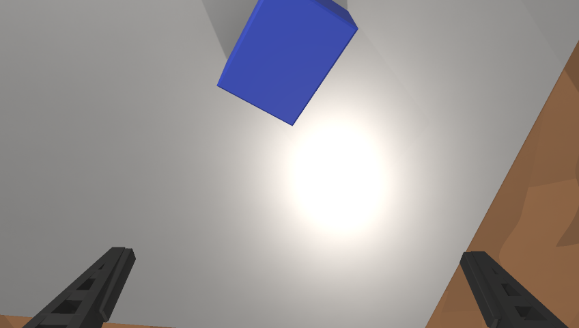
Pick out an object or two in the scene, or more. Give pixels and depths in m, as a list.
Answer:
- block [287,54]: 0.163 m

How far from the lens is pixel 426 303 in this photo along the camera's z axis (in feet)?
1.028

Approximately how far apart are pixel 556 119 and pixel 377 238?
0.431 ft

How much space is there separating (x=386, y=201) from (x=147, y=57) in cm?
17.0

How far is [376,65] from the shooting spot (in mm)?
203

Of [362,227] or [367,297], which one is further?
[367,297]

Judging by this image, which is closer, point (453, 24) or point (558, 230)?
point (453, 24)

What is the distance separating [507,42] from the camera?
19.6 cm

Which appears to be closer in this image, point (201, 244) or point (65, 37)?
point (65, 37)

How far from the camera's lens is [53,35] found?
19.5cm

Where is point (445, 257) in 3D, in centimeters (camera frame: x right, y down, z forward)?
(11.6, 7.0, 28.4)

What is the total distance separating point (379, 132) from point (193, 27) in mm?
118

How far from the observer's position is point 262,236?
0.893 feet

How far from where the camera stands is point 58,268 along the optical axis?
0.290 m

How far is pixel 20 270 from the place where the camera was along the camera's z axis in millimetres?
292

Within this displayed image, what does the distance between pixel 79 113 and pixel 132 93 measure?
35 millimetres

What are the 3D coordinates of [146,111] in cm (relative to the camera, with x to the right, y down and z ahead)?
(-8.2, -3.0, 21.8)

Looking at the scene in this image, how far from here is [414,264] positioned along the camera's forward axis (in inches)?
11.32
